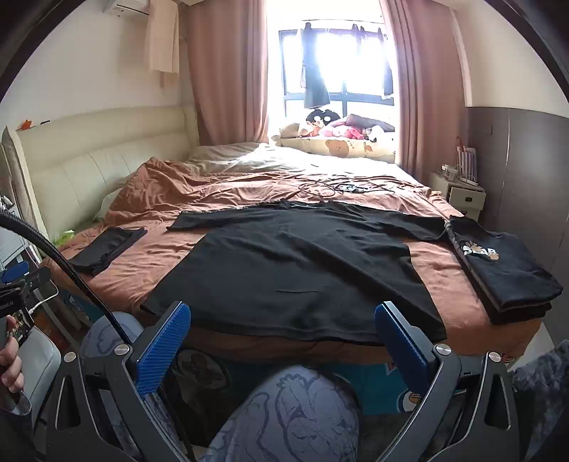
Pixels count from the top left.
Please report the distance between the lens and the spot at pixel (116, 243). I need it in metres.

~0.56 metres

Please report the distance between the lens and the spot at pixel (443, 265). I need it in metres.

~0.42 metres

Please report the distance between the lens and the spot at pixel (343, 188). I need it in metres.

~0.91 metres

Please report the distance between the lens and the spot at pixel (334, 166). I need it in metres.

~1.27 metres

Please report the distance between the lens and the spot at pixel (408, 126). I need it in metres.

~1.40 metres

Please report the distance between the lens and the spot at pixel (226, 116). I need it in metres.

~1.71 metres

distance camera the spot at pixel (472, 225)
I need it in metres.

~0.46 metres

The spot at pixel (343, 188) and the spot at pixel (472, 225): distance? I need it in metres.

~0.56 metres

